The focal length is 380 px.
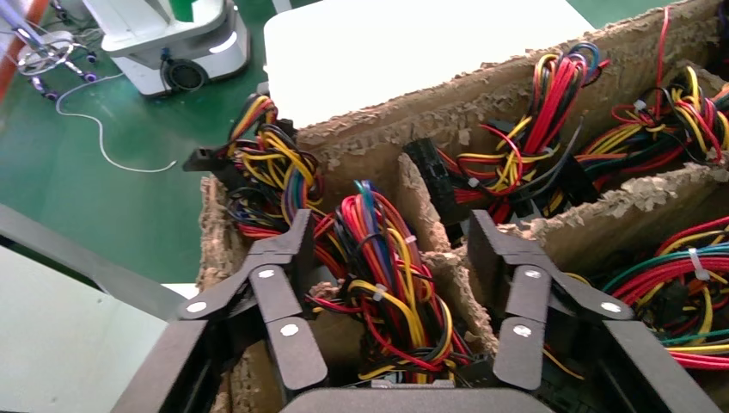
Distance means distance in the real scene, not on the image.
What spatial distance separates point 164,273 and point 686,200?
1.45 m

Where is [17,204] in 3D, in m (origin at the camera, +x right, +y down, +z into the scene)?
(-1.629, -0.028, 1.731)

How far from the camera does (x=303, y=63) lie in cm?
71.9

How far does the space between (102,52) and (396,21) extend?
2.34m

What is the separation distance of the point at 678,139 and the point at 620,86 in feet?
0.16

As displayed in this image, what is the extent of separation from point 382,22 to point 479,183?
60.4 centimetres

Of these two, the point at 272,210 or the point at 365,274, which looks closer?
the point at 365,274

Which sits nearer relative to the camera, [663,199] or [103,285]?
[663,199]

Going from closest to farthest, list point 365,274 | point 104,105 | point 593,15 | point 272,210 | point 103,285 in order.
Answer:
point 365,274, point 272,210, point 103,285, point 593,15, point 104,105

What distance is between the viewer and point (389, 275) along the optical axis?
0.16m

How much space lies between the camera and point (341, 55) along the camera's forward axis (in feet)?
2.30

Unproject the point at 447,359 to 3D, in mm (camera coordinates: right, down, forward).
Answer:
(34, 64, 160)

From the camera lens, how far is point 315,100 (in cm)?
65.2

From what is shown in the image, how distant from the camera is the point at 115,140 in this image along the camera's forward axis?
5.915 feet

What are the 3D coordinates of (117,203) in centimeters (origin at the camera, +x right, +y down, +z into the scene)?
(-105.0, -2.9, 156.3)

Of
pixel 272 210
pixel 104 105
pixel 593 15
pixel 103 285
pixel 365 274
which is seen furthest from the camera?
pixel 104 105

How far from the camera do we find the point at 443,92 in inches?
8.89

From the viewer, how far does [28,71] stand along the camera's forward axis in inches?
85.07

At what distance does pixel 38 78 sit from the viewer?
214.7 cm

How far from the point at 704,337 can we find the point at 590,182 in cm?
10.8

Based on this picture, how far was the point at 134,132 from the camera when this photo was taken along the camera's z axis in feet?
5.89

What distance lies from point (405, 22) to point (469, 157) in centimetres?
57.1

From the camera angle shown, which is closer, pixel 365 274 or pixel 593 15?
pixel 365 274
